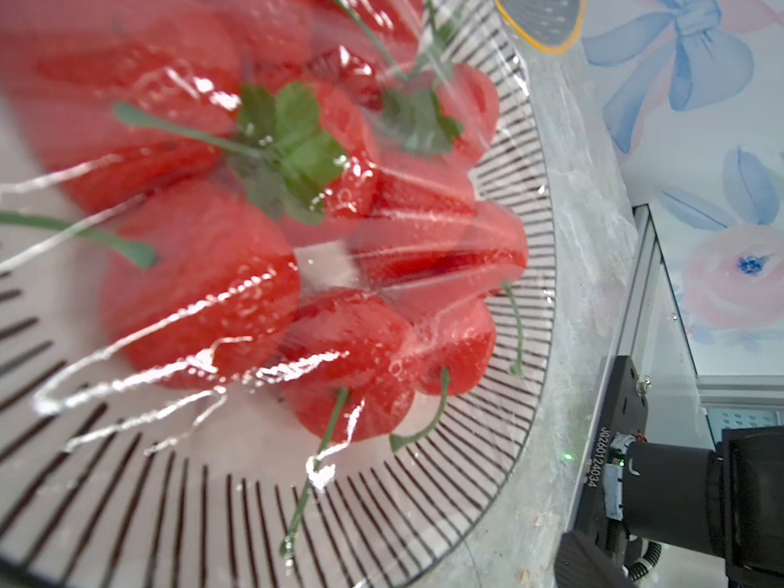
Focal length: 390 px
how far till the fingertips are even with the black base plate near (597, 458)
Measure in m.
0.148
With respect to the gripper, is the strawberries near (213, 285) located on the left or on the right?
left
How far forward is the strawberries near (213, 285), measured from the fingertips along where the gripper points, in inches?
0.4
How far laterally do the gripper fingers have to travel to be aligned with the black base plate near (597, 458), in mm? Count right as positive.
+141
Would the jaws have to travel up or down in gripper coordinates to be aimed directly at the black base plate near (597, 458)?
down
